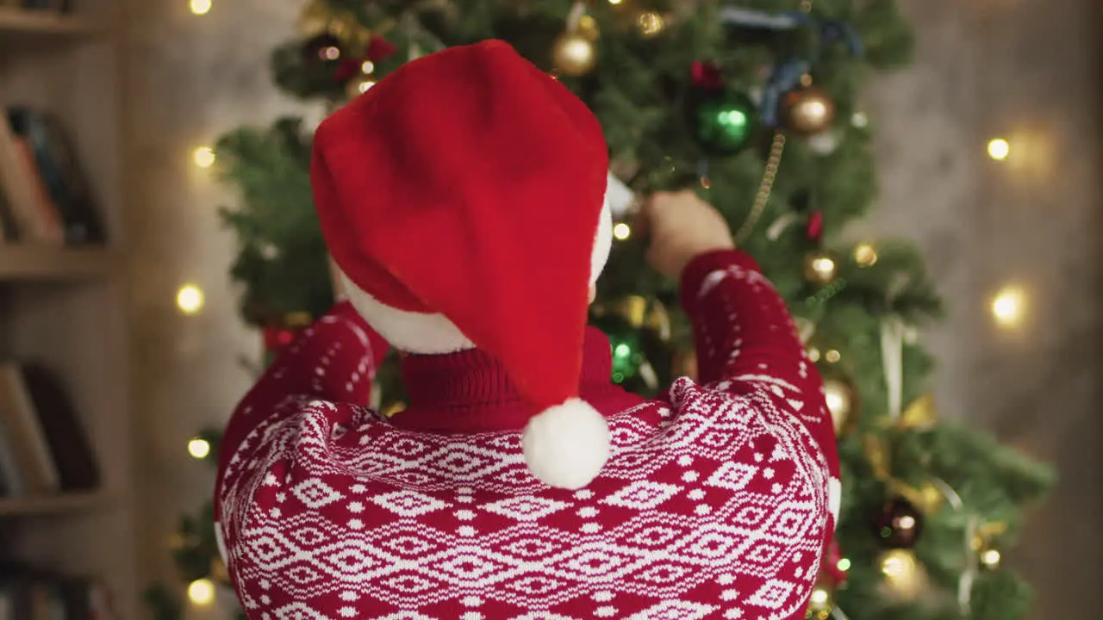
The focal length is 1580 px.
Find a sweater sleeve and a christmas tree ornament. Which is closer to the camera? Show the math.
Sweater sleeve: pixel (756, 350), depth ≈ 138.5 cm
Christmas tree ornament: pixel (724, 122), depth ≈ 160.2 cm
Depths: 138.5 < 160.2
Closer to the camera: sweater sleeve
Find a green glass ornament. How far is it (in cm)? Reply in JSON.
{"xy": [622, 346], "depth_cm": 162.9}
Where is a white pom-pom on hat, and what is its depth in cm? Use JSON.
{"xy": [566, 444], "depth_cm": 108.6}
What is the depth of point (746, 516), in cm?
119.7
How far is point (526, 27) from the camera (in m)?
1.759
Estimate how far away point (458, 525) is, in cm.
118.7
